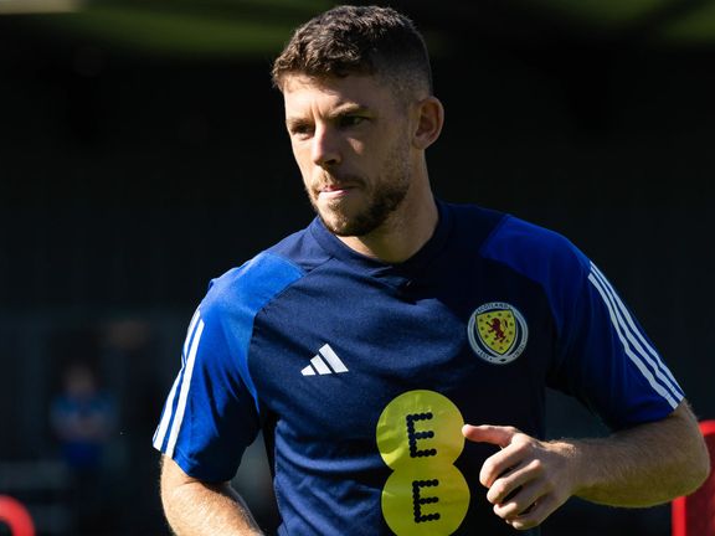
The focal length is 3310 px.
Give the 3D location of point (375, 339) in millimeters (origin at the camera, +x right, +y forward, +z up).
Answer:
(38, 6977, -151)

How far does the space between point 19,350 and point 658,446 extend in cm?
3115

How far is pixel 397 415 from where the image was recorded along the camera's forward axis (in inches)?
270

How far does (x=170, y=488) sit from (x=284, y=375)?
0.37m

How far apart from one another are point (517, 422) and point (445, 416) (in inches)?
6.5

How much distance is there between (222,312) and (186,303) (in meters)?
30.8

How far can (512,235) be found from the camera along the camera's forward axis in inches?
282

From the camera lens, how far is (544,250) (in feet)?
23.3

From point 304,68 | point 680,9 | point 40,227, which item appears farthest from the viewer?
point 40,227

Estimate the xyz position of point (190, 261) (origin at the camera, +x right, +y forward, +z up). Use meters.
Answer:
(-1.90, 37.74, 0.08)

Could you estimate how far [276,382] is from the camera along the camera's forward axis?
6967 millimetres

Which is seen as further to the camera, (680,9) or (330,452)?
(680,9)

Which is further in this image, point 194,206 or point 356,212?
point 194,206

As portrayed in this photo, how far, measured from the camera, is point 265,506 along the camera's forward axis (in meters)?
36.4

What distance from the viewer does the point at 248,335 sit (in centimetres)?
700

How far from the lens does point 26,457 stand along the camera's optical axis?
37537 millimetres

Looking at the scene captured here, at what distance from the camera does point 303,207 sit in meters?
37.2

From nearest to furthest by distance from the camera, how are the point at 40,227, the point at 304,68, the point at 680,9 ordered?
1. the point at 304,68
2. the point at 680,9
3. the point at 40,227

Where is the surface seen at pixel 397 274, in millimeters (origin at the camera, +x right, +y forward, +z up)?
(86, 7027, -15)

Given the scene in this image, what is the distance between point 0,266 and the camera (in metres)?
38.1

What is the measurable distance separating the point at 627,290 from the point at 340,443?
2951 cm

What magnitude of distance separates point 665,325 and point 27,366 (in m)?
7.32

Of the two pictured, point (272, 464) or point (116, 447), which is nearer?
point (272, 464)
